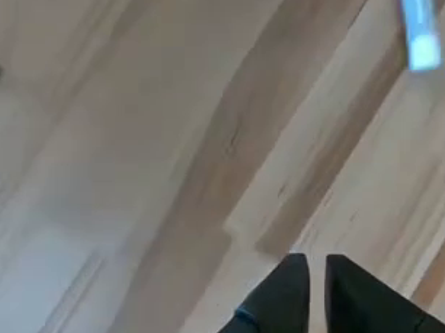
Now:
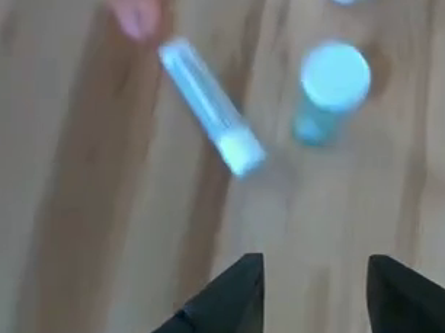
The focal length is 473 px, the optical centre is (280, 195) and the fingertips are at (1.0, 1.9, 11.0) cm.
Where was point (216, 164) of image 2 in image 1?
[400, 55]
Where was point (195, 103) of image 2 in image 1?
[409, 1]
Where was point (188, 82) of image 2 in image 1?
out of view
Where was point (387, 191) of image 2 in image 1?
out of view
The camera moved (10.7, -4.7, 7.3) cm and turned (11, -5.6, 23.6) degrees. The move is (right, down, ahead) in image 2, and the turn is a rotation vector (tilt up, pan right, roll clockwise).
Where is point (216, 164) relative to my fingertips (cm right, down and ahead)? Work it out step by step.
In image 1: (400, 55)
Lens distortion: small
With the camera's turn undone = (400, 55) rotated by (-11, 5.6, -23.6) degrees = (395, 101)
Shift in x = 395 − 216 = 179 px
Pixels from centre = 395 − 280 = 115 px
Depth = (focal length × move right − pixels from centre × move ahead) ÷ shift = (473 × 10.7 − 115 × 7.3) ÷ 179 = (5061.1 − 839.5) ÷ 179 = 4221.6 ÷ 179 = 23.6 cm
Right of the camera = (x − centre x) × depth ÷ focal length = (216 − 280) × 23.6 ÷ 473 = -3.2 cm
Down from the camera = (y − centre y) × depth ÷ focal length = (164 − 195) × 23.6 ÷ 473 = -1.5 cm
Offset = (right, down, depth) − fingertips = (-3.2, -1.5, 23.6) − (1.0, 1.9, 11.0) = (-4.2, -3.4, 12.6) cm
Between the fingers? no
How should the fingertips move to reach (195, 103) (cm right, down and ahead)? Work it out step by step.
In image 1: (409, 1)
Lens distortion: small
With the camera's turn undone = (409, 1) rotated by (-11, 5.6, -23.6) degrees = (381, 53)
Shift in x = 381 − 195 = 186 px
Pixels from centre = 381 − 280 = 101 px
Depth = (focal length × move right − pixels from centre × move ahead) ÷ shift = (473 × 10.7 − 101 × 7.3) ÷ 186 = (5061.1 − 737.3) ÷ 186 = 4323.8 ÷ 186 = 23.2 cm
Right of the camera = (x − centre x) × depth ÷ focal length = (195 − 280) × 23.2 ÷ 473 = -4.2 cm
Down from the camera = (y − centre y) × depth ÷ focal length = (103 − 195) × 23.2 ÷ 473 = -4.5 cm
Offset = (right, down, depth) − fingertips = (-4.2, -4.5, 23.2) − (1.0, 1.9, 11.0) = (-5.2, -6.4, 12.2) cm
Between the fingers? no
